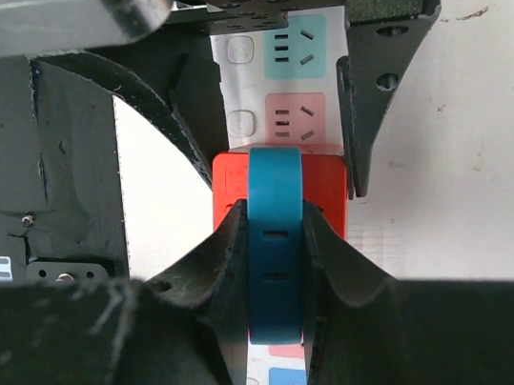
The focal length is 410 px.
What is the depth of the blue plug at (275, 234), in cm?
12.6
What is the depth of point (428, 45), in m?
0.239
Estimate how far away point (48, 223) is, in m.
0.303
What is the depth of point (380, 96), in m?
0.140
